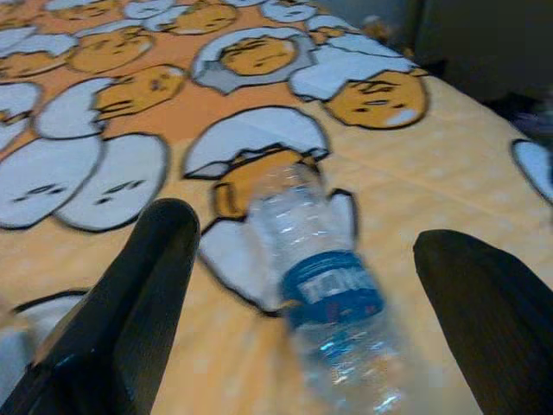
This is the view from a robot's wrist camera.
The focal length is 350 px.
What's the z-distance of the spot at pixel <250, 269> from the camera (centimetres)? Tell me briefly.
Somewhere near 24.5 centimeters.

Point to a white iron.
The camera can't see the white iron from here.

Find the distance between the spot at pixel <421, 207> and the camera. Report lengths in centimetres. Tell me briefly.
27.2 centimeters.

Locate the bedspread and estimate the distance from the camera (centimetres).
<483, 173>, 29.3 centimeters

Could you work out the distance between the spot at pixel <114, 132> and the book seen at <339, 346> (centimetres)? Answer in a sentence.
I can't see the book here.

